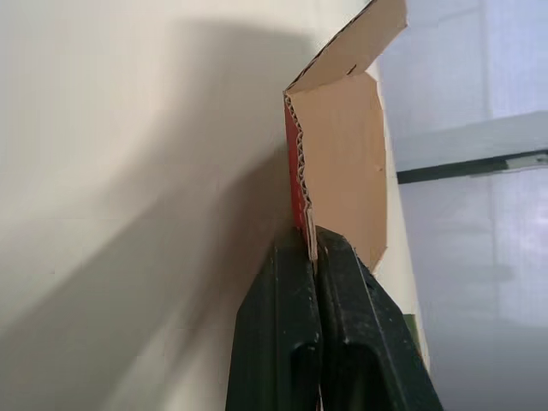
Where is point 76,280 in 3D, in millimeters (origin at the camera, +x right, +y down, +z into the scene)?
(-47, 18, 80)

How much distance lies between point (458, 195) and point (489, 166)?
9.9 centimetres

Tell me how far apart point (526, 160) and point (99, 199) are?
97.6 cm

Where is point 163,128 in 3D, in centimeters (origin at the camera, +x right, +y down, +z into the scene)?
(-3.6, -2.5, 10.8)

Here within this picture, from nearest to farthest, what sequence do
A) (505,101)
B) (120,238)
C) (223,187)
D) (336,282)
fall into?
(336,282) < (120,238) < (223,187) < (505,101)

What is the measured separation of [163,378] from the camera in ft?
0.304

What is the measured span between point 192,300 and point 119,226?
3.3 centimetres

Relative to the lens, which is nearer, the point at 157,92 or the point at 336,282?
the point at 336,282

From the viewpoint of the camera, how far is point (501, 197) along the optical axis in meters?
0.845

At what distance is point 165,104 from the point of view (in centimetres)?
11.0

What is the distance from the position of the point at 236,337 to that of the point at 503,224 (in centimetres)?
99.7

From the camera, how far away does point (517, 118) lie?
2.582 ft

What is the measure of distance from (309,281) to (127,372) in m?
0.055

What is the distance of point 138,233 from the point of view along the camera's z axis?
9.4 centimetres

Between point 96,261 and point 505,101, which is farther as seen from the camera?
point 505,101

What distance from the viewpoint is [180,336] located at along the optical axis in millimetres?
99

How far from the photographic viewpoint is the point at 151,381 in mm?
90

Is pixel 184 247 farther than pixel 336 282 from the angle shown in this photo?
Yes

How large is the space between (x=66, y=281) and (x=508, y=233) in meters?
1.021

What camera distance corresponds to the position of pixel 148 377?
8.9 centimetres

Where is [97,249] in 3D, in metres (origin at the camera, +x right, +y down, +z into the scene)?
(-0.045, 0.011, 0.084)

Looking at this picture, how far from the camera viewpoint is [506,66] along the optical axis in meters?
0.754

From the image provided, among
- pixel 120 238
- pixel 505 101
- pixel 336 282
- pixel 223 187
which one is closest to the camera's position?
pixel 336 282
